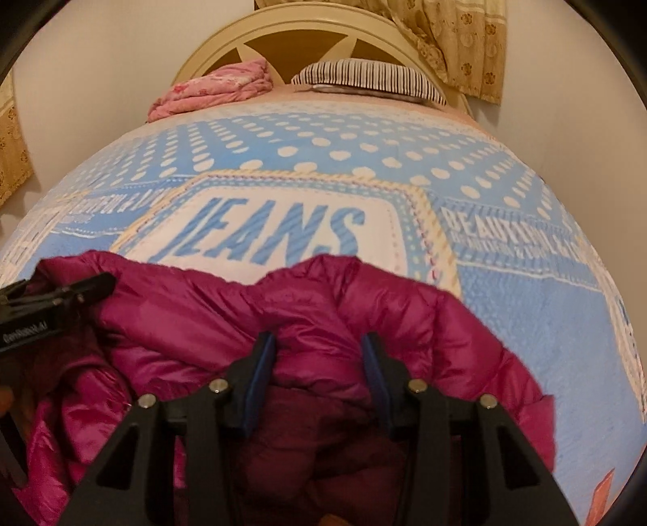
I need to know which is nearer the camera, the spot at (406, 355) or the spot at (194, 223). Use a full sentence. Comparing the spot at (406, 355) with the spot at (194, 223), the nearer to the camera is the spot at (406, 355).
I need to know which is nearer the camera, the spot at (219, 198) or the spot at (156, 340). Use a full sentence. Comparing the spot at (219, 198) with the spot at (156, 340), the nearer to the camera is the spot at (156, 340).
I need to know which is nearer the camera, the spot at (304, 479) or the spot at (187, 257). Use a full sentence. Comparing the spot at (304, 479) with the spot at (187, 257), the nearer to the camera is the spot at (304, 479).
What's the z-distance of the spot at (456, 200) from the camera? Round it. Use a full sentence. The camera is separated from the spot at (456, 200) by 25 cm.
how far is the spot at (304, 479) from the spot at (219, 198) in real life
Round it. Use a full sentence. The real-world distance between the spot at (219, 198) and the spot at (304, 479) is approximately 26 cm.
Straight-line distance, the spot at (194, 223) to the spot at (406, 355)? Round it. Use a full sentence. The spot at (194, 223) and the spot at (406, 355) sit about 21 cm from each other.
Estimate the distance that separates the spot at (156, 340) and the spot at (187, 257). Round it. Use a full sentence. The spot at (156, 340) and the spot at (187, 257) are 9 cm apart.
